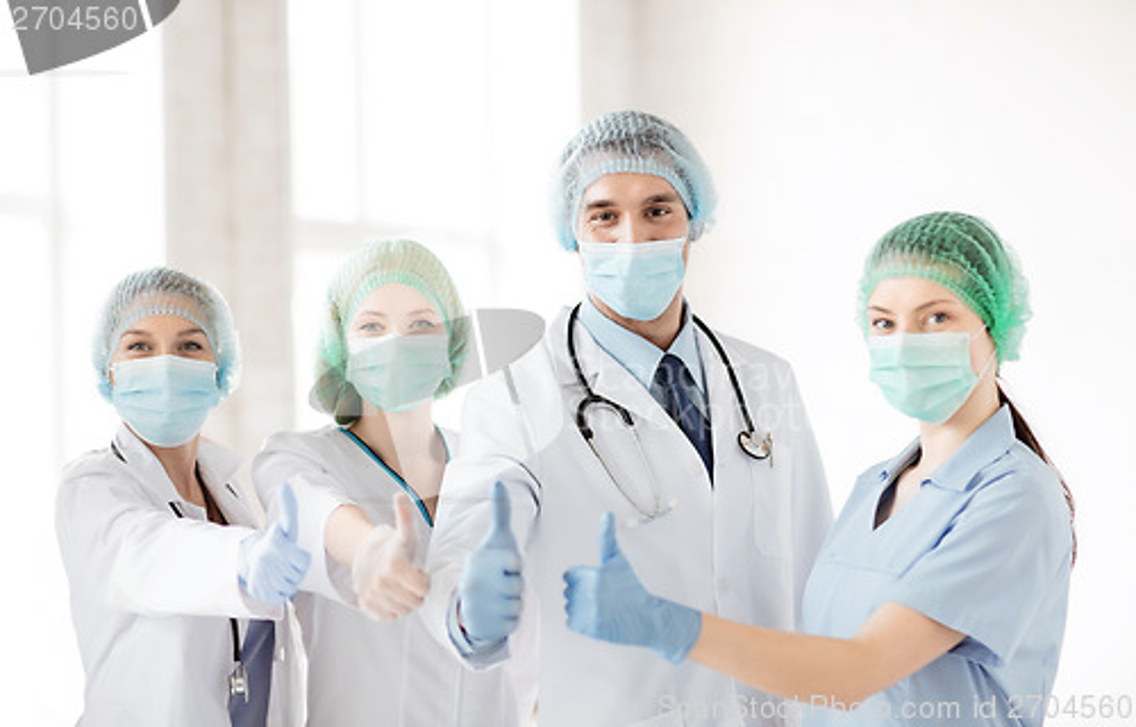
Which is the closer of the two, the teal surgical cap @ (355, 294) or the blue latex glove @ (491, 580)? the blue latex glove
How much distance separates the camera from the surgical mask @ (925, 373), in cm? Around 190 cm.
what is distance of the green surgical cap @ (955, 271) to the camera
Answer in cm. It's 190 cm away.
